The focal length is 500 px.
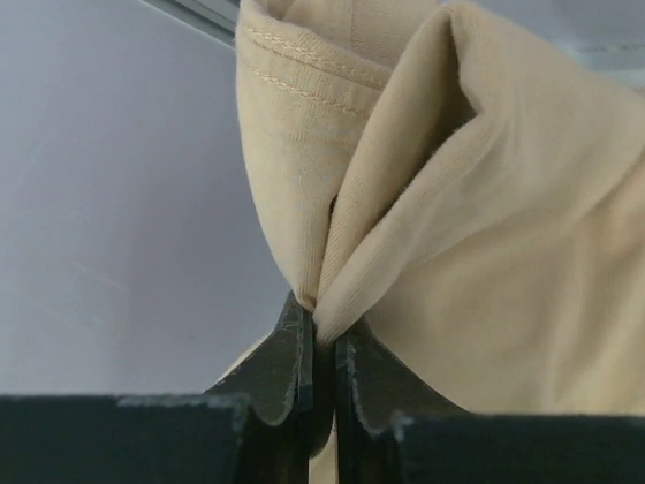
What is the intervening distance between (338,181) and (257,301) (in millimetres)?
237

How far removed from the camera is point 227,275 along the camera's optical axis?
0.321 meters

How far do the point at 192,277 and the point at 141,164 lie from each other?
0.241 feet

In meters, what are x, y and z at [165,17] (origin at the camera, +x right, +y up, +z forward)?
(-0.086, 0.123, 0.273)

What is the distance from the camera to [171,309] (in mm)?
293

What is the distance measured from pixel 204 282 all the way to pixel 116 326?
58mm

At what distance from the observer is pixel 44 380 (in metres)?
0.244

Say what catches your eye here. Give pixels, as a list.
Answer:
- tan t-shirt [548, 249]

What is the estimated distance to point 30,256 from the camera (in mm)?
230

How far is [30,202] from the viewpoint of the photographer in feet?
0.746

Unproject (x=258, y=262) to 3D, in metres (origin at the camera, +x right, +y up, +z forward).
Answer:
(-0.043, -0.014, 0.339)

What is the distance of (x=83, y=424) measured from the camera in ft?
0.110

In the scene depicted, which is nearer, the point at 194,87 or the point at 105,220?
the point at 105,220

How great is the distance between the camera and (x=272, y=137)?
0.374ft

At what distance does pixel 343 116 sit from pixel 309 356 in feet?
0.179

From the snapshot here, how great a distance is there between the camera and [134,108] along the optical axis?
0.261 m

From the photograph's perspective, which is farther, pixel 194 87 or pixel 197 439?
pixel 194 87

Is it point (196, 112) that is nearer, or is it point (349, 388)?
point (349, 388)
